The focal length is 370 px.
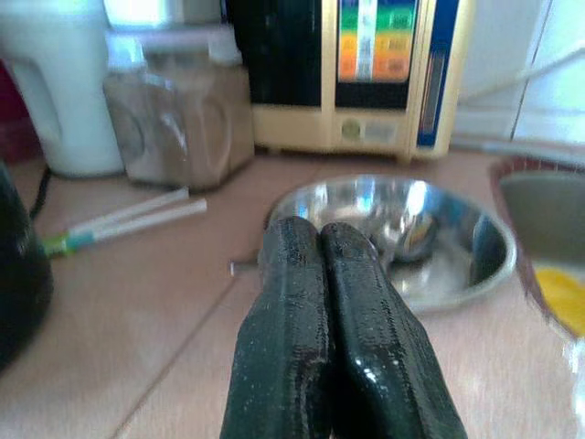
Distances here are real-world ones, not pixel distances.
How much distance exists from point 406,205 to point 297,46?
7.79 inches

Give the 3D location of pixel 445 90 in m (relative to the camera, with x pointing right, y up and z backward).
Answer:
(0.146, 0.124, -0.353)

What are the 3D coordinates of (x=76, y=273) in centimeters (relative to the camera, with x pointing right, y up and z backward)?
(-15.9, -4.0, -26.5)

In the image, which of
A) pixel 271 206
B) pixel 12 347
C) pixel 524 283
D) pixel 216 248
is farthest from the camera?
pixel 271 206

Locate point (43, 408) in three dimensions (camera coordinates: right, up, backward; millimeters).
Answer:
(-122, -92, -177)

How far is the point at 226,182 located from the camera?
1.280 ft

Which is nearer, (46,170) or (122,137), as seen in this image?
(122,137)

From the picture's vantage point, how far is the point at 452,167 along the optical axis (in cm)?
41.4

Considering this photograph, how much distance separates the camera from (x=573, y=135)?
479 millimetres

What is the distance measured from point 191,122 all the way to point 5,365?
219 mm

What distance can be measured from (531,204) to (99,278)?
46.4 cm

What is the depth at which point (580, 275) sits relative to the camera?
0.45m

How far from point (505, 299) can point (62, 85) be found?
1.385 ft

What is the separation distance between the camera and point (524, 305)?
226mm

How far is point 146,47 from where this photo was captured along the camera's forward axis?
31.0cm

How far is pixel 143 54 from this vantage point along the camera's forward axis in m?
0.31

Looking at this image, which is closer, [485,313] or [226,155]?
[485,313]

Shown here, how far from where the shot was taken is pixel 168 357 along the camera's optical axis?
7.88 inches

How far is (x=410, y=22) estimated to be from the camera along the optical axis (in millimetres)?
330

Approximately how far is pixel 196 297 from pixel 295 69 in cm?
25.6

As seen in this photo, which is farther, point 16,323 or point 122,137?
point 122,137

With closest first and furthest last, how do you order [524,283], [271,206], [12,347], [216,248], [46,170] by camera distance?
[12,347]
[524,283]
[216,248]
[271,206]
[46,170]
